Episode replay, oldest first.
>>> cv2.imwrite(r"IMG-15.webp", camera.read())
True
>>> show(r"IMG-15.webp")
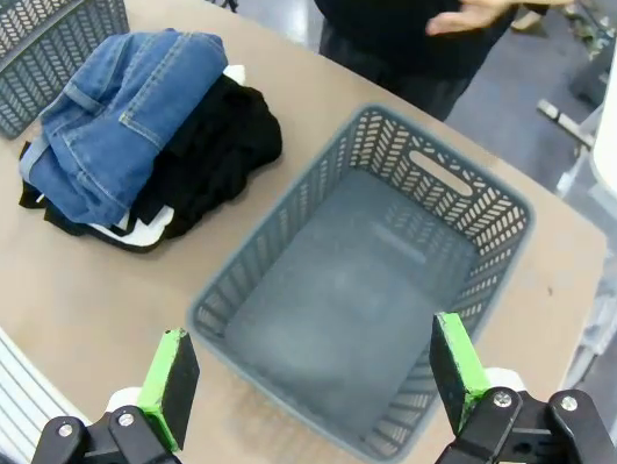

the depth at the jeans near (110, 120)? 39.9 cm
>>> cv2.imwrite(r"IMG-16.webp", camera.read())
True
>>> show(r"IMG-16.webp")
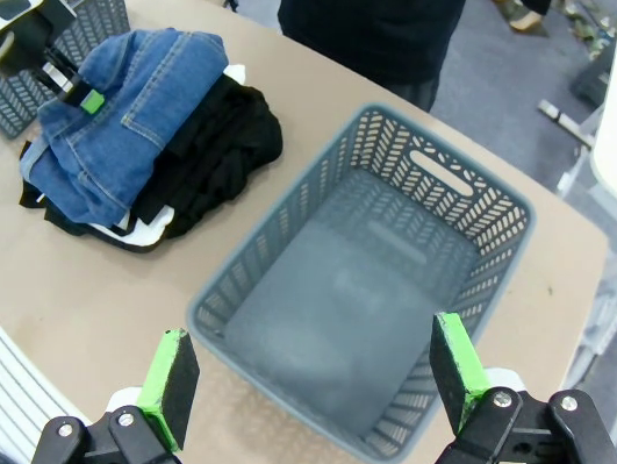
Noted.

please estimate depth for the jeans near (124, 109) 40.1 cm
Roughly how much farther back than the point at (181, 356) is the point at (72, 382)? 30.1 cm
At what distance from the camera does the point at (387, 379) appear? 44.9 cm
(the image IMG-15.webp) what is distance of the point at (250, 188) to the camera 52.9 cm
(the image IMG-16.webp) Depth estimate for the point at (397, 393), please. 44.3 cm
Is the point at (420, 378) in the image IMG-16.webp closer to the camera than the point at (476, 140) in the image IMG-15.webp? Yes
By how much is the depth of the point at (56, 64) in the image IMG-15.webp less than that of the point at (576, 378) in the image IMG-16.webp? 77.5 cm
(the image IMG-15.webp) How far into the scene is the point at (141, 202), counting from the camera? 43.8 cm
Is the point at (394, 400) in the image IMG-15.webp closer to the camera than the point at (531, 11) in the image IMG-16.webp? Yes
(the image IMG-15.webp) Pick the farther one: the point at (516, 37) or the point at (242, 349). The point at (516, 37)
